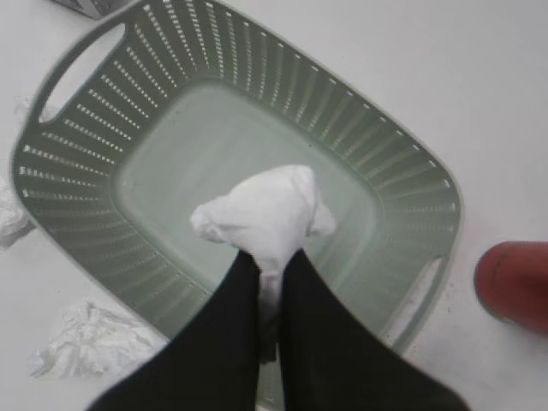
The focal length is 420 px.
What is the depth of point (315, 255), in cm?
29.1
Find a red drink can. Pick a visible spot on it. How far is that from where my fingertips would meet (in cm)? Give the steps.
Where the fingertips would meet: at (271, 278), depth ≈ 12.1 cm
Red drink can: at (514, 282), depth ≈ 24.0 cm
Forward = object depth - fingertip depth = 24.0 - 12.1 = 11.9 cm
Right of the fingertips ≈ 13.6 cm
Down from the fingertips ≈ 2.7 cm
Distance = √(forward² + right² + down²) = √(11.9² + 13.6² + 2.7²) = 18.3 cm
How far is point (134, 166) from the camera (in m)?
0.299
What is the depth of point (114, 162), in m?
0.290
